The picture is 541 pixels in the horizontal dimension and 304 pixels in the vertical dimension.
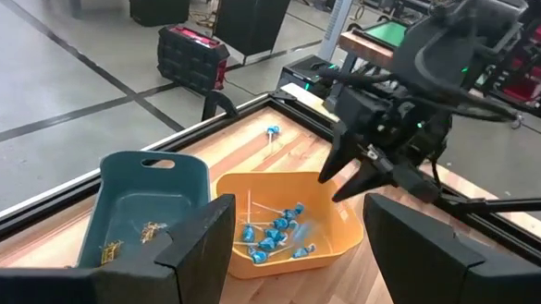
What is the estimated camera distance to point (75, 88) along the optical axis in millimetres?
2079

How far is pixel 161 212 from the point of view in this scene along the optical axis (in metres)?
0.45

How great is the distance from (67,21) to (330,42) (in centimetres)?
260.5

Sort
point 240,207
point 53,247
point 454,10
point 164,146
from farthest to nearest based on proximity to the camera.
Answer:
point 164,146 → point 240,207 → point 53,247 → point 454,10

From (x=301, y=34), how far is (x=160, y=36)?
2.64m

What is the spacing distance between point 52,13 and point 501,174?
446.3 centimetres

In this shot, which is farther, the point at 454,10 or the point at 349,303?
the point at 349,303

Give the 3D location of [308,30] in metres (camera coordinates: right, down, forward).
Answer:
(0.595, -1.906, 4.681)

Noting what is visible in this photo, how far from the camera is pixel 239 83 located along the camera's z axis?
2.76m

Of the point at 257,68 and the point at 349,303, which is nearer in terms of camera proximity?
the point at 349,303

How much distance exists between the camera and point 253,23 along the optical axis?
298.9cm

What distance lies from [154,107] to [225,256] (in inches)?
87.77

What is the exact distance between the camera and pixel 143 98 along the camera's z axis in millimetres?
2190

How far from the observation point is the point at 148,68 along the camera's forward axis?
2.54 m

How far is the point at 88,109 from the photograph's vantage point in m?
1.94

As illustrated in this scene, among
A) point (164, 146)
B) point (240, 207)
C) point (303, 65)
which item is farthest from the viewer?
point (303, 65)

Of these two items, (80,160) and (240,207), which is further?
(80,160)

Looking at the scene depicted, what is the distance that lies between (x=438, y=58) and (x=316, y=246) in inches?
12.94

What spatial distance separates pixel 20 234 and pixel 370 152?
44.6cm

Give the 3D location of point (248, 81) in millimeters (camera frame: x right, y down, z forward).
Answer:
(-207, -662, 2840)

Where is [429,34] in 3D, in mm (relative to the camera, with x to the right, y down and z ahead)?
(142, -105, 264)

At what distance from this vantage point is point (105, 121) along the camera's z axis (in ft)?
6.21

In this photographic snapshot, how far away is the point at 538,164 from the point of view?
9.868 feet
